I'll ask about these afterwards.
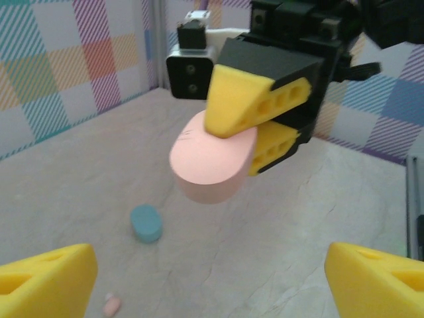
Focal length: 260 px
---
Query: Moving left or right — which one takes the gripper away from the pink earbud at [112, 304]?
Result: right
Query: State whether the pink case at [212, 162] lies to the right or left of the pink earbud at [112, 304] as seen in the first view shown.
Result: right
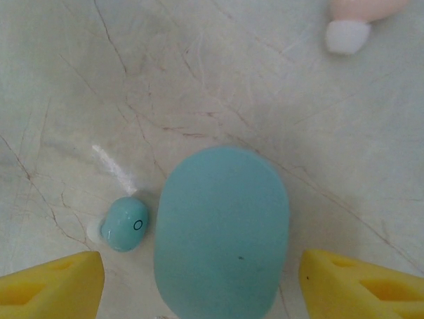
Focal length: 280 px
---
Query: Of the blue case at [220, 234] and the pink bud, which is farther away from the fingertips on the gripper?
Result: the pink bud
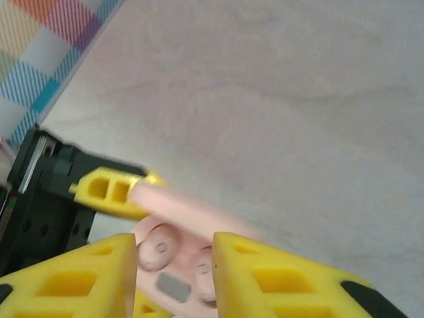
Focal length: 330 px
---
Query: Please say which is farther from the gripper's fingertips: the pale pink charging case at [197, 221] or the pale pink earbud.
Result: the pale pink earbud
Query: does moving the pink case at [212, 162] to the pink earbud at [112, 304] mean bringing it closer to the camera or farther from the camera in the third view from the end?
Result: farther
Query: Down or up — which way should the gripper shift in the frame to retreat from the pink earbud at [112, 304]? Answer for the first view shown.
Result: up
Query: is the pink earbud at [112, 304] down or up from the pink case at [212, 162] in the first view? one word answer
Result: down
